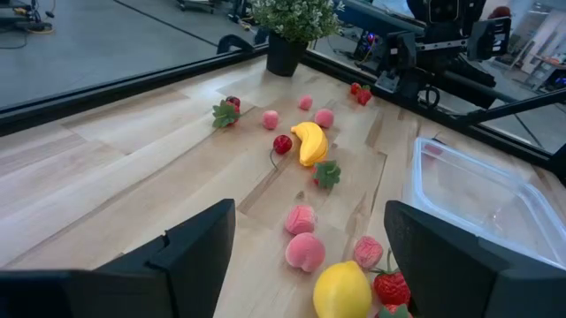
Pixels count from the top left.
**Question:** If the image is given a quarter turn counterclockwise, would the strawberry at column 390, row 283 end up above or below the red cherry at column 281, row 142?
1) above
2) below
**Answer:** 1

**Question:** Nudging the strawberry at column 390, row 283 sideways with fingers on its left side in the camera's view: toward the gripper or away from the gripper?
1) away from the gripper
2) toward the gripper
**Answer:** 1

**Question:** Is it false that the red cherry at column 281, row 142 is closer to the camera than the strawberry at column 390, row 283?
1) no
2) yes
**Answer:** 2

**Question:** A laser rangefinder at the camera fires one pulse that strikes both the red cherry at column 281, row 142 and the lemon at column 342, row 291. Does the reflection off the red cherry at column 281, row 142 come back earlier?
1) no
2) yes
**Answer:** 1

